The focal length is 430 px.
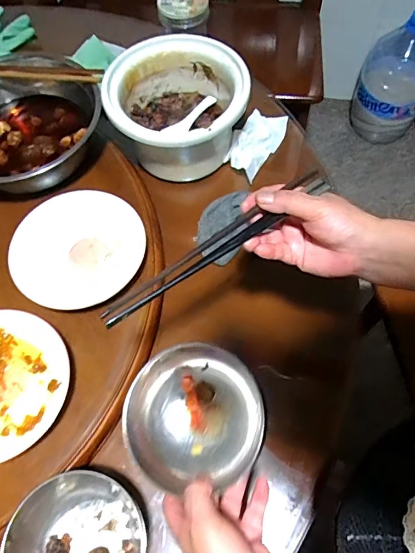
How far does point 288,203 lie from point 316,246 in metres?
0.05

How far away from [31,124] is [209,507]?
2.043ft

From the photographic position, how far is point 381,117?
148.2cm

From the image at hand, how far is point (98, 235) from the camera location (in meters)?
0.60

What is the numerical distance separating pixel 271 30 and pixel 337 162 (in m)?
0.49

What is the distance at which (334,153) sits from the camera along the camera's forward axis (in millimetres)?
1579

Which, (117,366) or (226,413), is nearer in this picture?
(226,413)

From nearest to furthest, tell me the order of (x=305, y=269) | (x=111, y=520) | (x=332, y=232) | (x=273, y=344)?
(x=332, y=232)
(x=305, y=269)
(x=111, y=520)
(x=273, y=344)

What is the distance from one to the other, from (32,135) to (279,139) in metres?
0.39

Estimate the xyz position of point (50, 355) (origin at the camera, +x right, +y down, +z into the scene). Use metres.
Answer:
(-0.192, 0.096, 0.525)

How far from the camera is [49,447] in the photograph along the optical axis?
1.629 feet

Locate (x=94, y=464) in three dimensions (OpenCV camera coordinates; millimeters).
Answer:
(-136, 227, 515)

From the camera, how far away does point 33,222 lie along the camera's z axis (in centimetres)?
58.0

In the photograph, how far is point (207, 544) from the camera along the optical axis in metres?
0.31

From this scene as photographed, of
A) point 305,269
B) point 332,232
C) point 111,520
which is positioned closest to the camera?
point 332,232

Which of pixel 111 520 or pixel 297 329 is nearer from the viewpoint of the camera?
pixel 111 520

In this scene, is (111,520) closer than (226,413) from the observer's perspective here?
No

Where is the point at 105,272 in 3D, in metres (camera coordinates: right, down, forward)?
(-0.136, -0.005, 0.576)

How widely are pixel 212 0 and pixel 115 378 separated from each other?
1.33m

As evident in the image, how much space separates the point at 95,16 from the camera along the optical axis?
0.87 meters

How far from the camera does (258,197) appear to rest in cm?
39.2

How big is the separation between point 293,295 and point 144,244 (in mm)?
217

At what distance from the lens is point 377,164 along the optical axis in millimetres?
1565
